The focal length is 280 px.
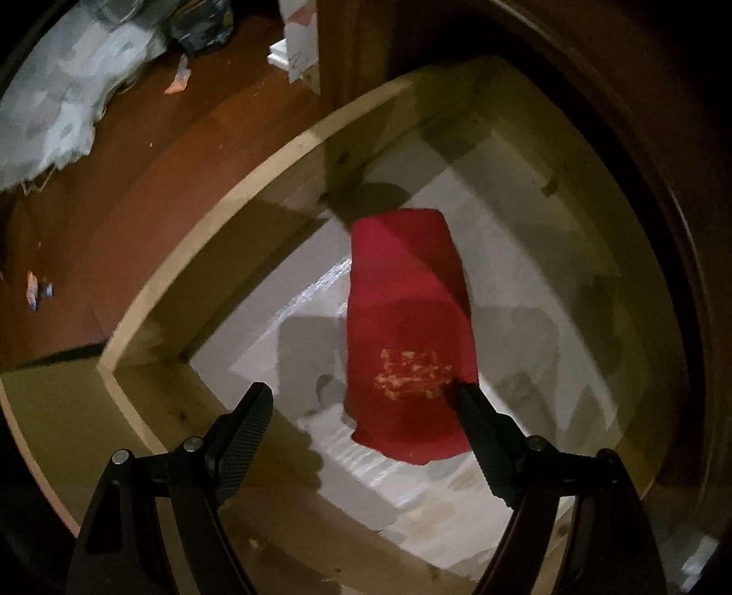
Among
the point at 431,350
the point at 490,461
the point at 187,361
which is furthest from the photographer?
the point at 187,361

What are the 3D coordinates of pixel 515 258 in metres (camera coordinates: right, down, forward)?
(0.103, -0.036, 0.173)

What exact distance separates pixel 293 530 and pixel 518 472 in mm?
119

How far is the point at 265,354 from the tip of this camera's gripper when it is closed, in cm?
6.8

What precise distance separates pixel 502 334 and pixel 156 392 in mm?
207

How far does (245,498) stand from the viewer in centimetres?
10.7

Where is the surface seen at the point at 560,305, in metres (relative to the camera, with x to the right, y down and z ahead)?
(0.146, -0.005, 0.176)

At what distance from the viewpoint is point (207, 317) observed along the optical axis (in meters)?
0.151

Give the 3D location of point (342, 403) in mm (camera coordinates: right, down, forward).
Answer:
(-14, 56, 165)

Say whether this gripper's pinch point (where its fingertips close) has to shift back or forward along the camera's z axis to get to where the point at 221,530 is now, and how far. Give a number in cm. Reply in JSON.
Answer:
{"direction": "back", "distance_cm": 8.8}

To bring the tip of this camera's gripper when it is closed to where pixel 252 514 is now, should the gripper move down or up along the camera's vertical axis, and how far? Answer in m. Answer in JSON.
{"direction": "down", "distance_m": 0.062}

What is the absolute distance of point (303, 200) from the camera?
0.131 metres

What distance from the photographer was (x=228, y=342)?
0.159 m

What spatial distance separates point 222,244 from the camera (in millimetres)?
104

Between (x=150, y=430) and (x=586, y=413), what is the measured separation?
303 mm

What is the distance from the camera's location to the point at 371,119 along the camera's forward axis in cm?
10.7

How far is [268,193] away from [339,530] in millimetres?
194

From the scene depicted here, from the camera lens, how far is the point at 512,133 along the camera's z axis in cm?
16.0

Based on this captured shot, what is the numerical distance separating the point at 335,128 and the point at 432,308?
0.284 feet

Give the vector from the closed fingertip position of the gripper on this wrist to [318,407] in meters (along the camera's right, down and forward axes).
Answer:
(-0.029, 0.024, 0.033)

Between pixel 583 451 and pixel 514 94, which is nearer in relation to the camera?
pixel 514 94

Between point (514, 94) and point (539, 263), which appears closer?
point (514, 94)

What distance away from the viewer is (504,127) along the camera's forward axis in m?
0.162

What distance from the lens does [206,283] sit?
118 millimetres

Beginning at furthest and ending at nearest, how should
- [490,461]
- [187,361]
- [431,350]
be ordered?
[187,361]
[431,350]
[490,461]

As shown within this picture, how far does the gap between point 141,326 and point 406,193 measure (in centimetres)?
16.3

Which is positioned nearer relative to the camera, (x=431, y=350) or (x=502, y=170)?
(x=431, y=350)
